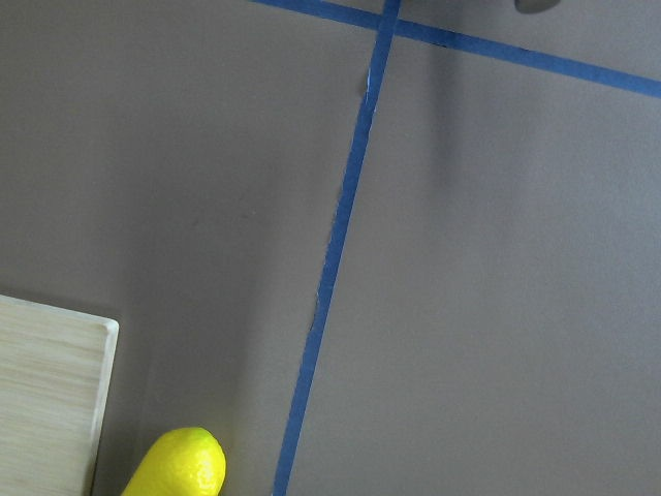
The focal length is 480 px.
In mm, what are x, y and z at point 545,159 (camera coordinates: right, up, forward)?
(141, 57, 315)

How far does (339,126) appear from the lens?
31.2 centimetres

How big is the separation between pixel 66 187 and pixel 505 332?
0.309m

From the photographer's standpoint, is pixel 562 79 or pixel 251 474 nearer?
pixel 562 79

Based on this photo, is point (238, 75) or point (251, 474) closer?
point (238, 75)

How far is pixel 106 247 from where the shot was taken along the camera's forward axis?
31.8 cm

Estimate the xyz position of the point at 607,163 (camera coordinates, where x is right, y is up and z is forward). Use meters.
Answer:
(0.183, 0.055, 0.316)

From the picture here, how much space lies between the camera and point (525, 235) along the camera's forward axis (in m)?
0.319

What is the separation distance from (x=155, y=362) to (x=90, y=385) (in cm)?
4.2

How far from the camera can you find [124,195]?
31.5 cm

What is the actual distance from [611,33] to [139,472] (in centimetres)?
40.8

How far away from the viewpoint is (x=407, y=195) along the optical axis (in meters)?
0.316

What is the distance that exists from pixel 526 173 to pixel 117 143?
270mm

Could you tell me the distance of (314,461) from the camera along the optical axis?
0.331 metres

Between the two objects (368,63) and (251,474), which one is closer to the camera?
(368,63)

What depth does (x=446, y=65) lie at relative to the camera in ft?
1.016

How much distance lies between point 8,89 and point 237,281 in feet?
0.635

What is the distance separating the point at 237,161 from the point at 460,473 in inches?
10.35

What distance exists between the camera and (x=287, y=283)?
32.1 centimetres

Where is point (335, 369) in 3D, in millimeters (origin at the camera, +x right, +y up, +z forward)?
(2, -84, 326)

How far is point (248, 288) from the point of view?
1.052 ft
